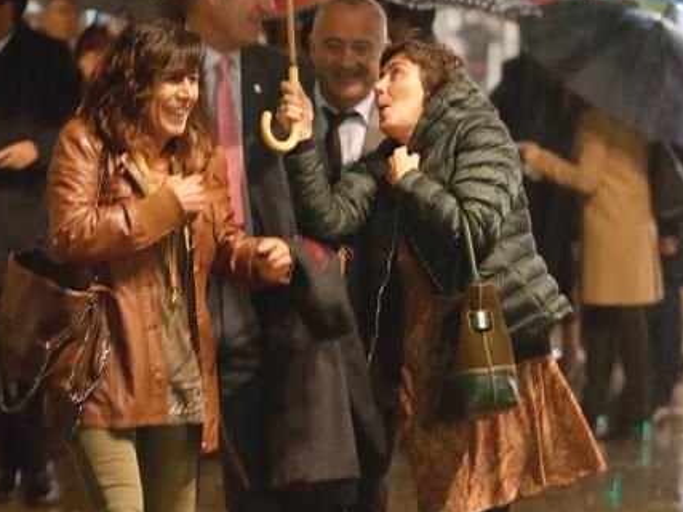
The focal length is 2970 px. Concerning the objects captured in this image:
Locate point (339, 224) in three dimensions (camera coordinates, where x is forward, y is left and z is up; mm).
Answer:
(7385, 4, 78)

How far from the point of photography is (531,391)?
7619 millimetres

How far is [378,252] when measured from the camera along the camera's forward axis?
755 centimetres

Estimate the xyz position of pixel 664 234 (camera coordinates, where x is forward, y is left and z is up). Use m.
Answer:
(13.58, -1.48, 0.10)

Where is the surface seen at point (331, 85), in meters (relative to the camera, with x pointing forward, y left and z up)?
(7.78, 0.03, 0.45)

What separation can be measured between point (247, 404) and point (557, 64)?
5.35 meters

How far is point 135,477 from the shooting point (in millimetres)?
7176

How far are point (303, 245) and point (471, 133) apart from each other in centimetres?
51

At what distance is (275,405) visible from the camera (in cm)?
739

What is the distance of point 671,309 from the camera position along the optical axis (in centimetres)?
1405

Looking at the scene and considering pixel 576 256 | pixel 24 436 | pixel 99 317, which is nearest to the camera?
pixel 99 317

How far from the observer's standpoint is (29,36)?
11.1 meters

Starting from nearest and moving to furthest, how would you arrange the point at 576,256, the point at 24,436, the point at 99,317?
the point at 99,317
the point at 24,436
the point at 576,256

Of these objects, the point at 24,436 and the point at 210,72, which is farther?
the point at 24,436

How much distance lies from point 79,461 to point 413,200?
1037mm

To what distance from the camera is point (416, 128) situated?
24.7 ft

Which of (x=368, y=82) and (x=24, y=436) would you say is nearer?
(x=368, y=82)

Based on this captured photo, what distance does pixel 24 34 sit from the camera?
11061mm

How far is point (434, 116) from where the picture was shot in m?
7.52

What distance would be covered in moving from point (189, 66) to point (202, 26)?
39cm

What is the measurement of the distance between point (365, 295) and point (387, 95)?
53 cm

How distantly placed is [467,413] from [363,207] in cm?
61

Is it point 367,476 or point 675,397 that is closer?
point 367,476
